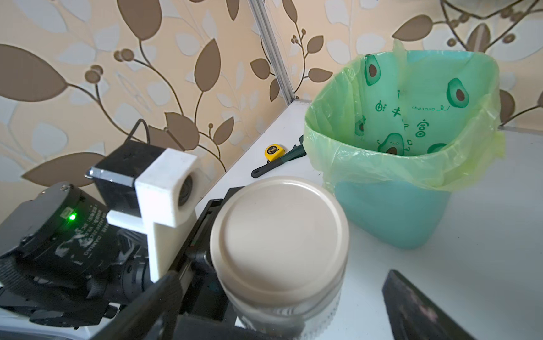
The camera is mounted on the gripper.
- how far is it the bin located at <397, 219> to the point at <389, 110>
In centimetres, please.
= 19.5
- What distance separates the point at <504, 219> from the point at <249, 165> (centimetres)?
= 62.6
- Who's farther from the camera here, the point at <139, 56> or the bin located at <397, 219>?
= point at <139, 56>
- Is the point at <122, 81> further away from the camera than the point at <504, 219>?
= Yep
